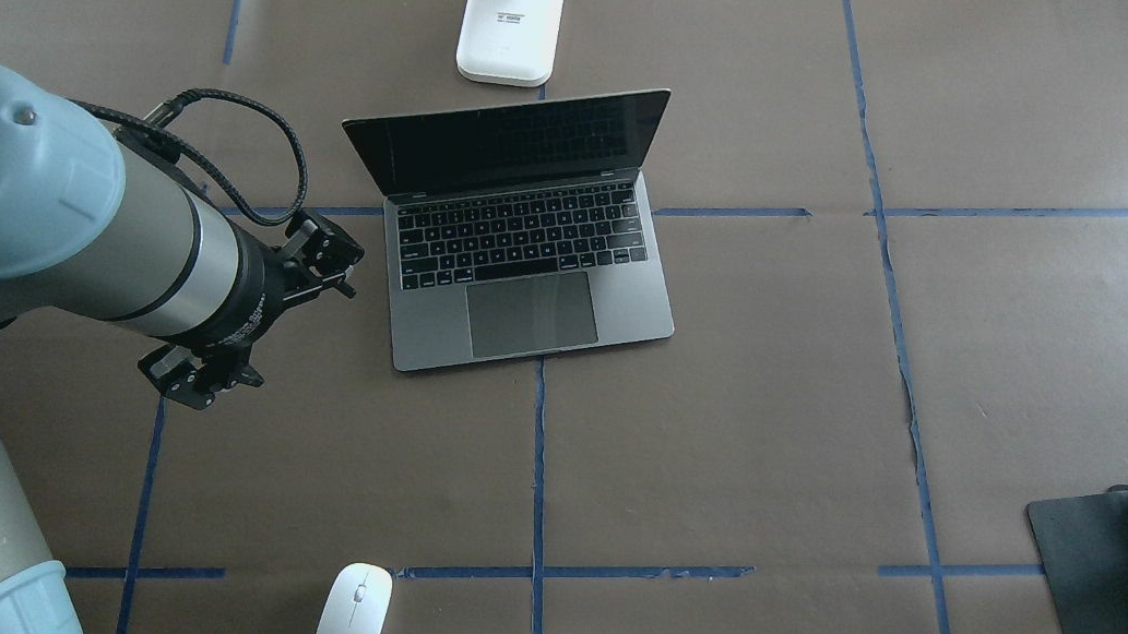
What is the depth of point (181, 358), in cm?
46.5
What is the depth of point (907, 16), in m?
1.004
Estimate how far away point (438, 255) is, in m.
0.862
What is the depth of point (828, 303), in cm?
86.0
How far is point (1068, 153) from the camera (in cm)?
93.4
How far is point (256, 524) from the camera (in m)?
0.767
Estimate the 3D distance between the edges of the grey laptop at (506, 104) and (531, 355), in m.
0.306
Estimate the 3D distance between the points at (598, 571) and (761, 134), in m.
0.547
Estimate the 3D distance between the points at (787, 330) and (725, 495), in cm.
19.9
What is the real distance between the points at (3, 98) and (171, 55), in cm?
81.8
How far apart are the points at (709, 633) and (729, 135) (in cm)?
56.6
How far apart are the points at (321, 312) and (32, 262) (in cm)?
58.2
